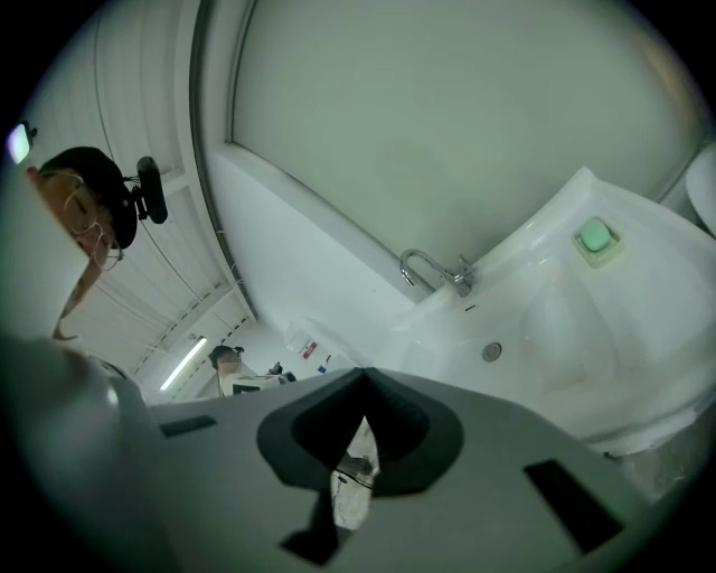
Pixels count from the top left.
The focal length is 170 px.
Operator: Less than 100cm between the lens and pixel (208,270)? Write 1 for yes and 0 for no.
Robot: 0
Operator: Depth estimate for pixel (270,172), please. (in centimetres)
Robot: roughly 83.6cm
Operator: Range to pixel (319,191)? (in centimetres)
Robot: roughly 82.0cm
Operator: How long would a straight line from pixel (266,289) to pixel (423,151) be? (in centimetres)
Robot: roughly 213.9cm
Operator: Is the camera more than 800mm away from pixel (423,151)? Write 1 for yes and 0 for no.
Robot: 0
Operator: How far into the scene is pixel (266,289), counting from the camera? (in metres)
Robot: roughly 1.990m
